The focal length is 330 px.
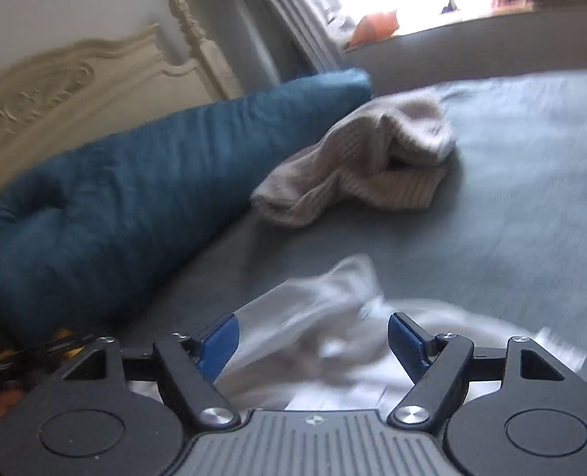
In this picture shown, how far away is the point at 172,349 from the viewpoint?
0.259 ft

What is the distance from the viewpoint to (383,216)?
1.643 feet

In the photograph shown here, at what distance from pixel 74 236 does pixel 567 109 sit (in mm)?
1036

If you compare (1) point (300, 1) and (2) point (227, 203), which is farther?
(1) point (300, 1)

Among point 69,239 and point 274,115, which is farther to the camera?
point 274,115

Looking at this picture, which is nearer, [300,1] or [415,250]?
[415,250]

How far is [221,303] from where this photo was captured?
0.53m

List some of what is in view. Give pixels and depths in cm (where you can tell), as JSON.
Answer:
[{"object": "cream carved headboard", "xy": [71, 90], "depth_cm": 89.9}, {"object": "big blue duvet", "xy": [116, 183], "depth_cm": 64.4}, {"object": "beige knitted garment", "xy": [362, 166], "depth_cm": 58.5}, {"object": "grey-blue bed sheet", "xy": [563, 201], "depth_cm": 33.3}, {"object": "white garment", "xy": [317, 335]}]

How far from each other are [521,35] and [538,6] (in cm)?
20.4

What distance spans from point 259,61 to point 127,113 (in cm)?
79.1

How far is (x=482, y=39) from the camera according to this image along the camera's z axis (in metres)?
1.11

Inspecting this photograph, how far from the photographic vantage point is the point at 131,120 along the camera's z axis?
1092 millimetres

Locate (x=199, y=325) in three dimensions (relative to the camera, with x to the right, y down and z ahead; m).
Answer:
(-0.152, 0.138, 0.506)

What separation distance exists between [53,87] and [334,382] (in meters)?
1.23

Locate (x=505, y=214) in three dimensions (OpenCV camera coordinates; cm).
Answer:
(27.6, -3.1, 37.3)

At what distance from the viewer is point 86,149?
0.78 meters

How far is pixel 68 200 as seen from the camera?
0.63m

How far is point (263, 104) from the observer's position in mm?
845
